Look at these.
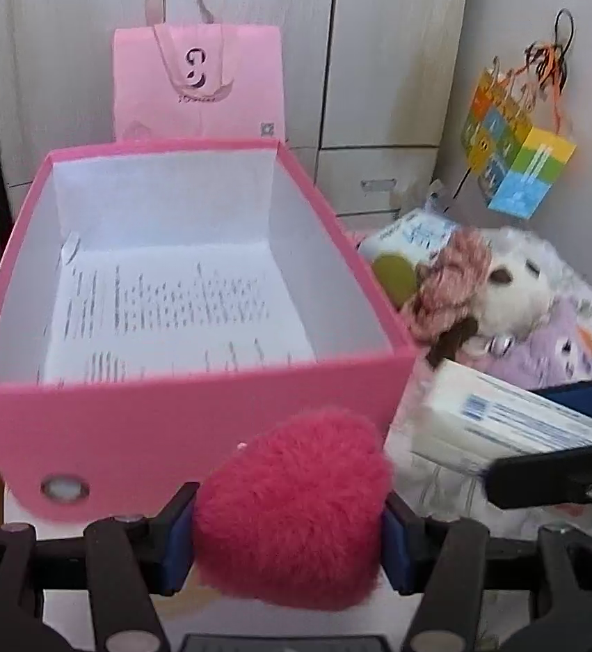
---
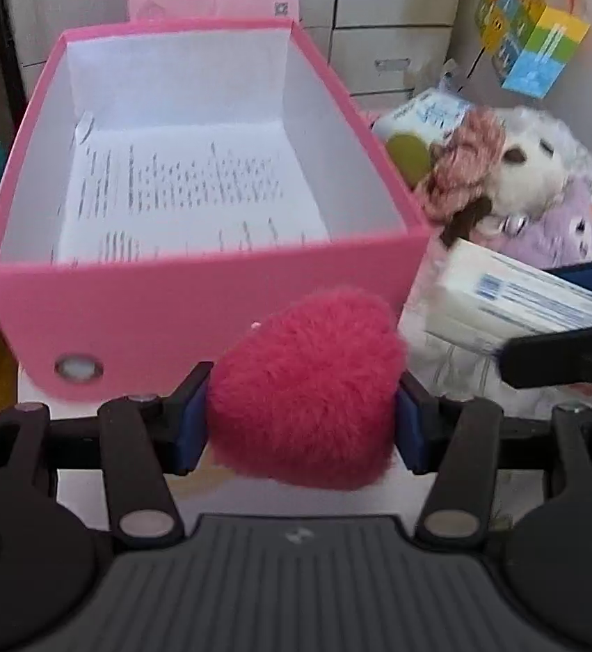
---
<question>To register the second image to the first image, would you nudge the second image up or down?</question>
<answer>down</answer>
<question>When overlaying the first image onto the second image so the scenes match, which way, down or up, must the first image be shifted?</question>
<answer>up</answer>
